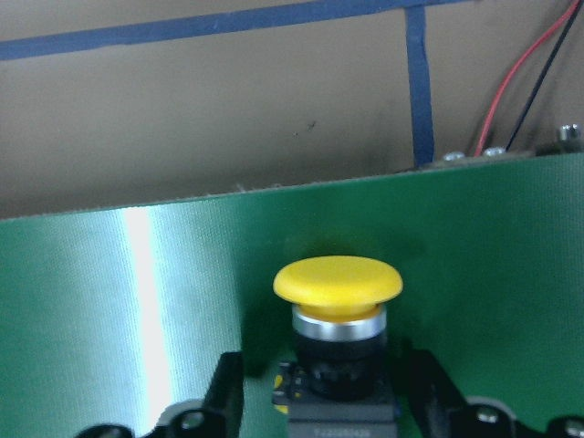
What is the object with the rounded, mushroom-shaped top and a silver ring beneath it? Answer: It looks like a yellow push button with a black body.
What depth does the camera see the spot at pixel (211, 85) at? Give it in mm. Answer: 223
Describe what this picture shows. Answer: A close-up shows a yellow-topped button with a black body near dark gripper fingers above a shiny green surface, with brown material, blue tape, and red and black wires behind it.
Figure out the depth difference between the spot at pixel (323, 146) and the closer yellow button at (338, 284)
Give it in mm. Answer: 94
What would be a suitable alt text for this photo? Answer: A yellow mushroom-shaped push button between black gripper fingers over a green surface.
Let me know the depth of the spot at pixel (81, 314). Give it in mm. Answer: 162
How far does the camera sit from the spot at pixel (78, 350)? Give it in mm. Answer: 163
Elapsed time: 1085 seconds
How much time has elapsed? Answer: The elapsed time is 1085 seconds.
